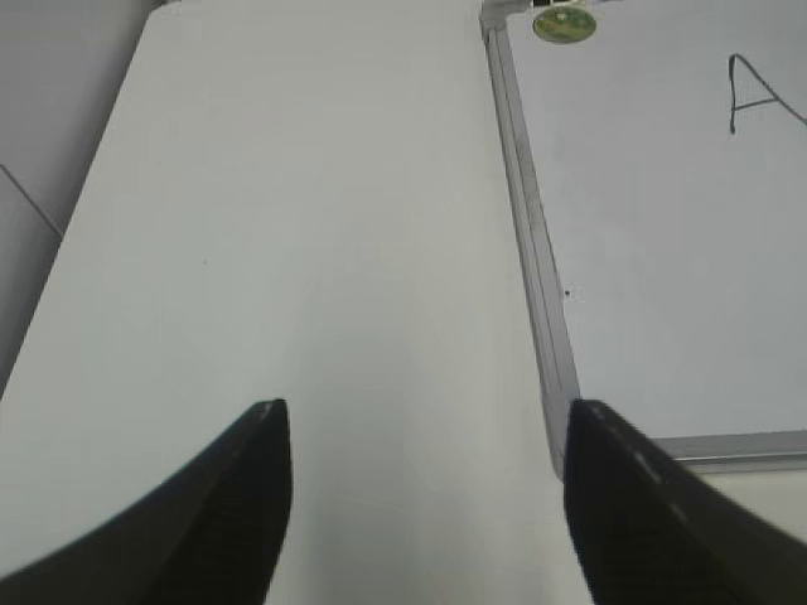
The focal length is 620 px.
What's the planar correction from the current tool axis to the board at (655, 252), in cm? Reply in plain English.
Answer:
In the gripper frame, pointing the fingers straight at the board at (655, 252) calls for a shift of 15.3 centimeters to the right and 4.6 centimeters down.
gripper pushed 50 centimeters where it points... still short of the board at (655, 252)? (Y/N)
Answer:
N
